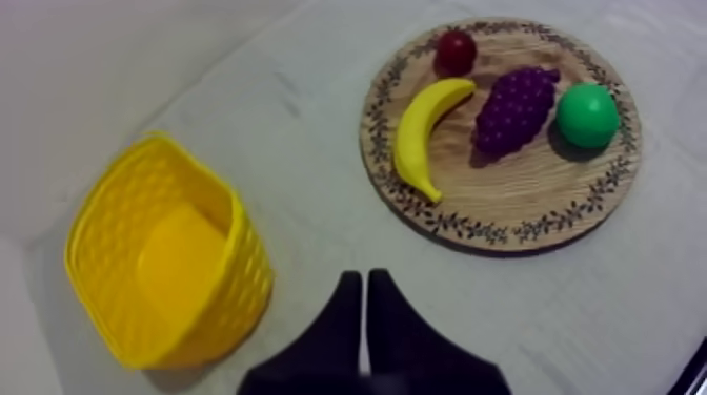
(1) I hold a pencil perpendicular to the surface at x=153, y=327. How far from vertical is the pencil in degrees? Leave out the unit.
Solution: 78
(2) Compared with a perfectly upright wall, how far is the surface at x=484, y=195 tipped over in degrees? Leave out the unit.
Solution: 79
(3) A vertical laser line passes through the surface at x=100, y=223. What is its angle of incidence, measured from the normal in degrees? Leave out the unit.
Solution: 86
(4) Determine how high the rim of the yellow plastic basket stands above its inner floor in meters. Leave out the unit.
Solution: 0.109
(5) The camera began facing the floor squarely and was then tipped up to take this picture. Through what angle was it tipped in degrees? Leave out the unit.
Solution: 31
